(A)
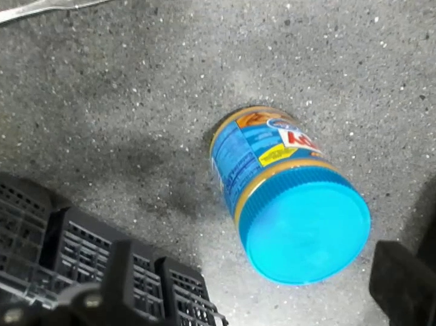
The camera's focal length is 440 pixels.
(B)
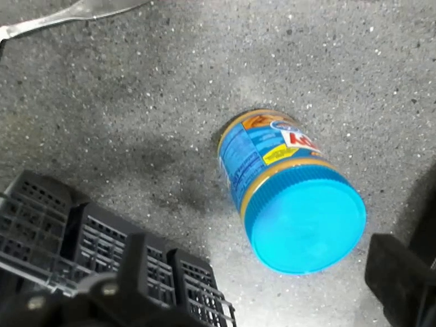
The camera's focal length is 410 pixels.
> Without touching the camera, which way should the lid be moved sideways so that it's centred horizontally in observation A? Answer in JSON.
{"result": "left"}
